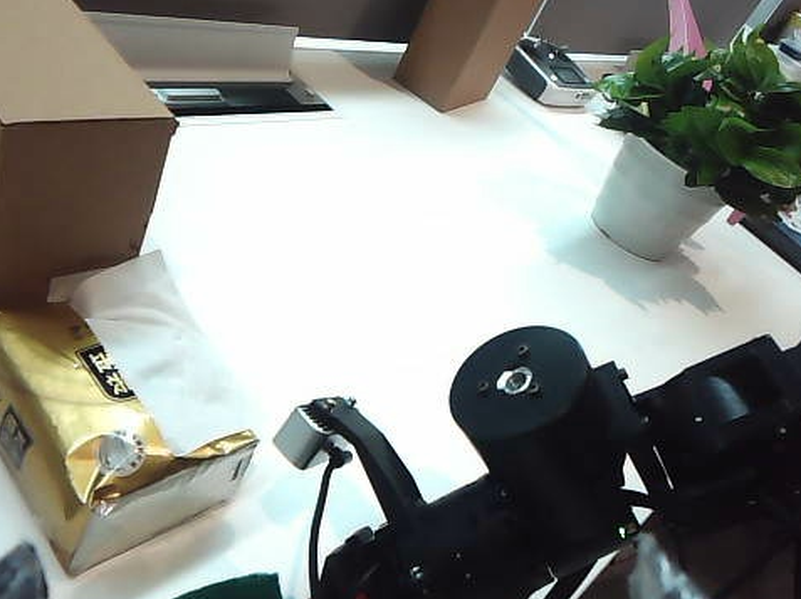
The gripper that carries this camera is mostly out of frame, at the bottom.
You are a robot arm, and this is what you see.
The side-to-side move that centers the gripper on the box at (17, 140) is 7 in left.
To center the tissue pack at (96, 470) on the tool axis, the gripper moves 6 in left and 7 in down.
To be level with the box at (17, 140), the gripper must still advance 11 in.
